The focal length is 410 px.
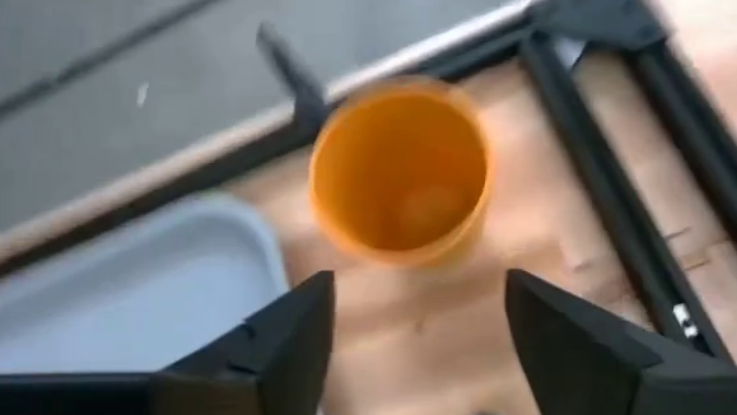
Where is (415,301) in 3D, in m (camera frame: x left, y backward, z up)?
(-0.030, -0.263, -0.060)

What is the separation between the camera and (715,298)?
0.206 m

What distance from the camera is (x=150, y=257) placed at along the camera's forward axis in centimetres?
33.3

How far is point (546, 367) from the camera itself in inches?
3.23

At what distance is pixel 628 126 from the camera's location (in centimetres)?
24.3

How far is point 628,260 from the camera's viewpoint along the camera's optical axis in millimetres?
225

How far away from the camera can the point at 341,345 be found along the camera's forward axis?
0.878 feet

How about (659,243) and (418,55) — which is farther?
(418,55)

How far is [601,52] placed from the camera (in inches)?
10.43

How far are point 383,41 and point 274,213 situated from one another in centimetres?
15.9

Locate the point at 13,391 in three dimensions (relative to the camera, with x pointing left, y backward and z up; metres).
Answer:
(0.030, -0.035, -0.015)

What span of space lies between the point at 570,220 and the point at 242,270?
0.227 metres

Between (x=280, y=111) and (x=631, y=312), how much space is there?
28.1 cm

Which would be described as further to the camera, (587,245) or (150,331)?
(150,331)

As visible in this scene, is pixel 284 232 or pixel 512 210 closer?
pixel 512 210

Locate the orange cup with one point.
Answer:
(400, 177)

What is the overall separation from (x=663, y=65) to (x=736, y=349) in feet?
0.554

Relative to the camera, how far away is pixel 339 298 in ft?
0.911
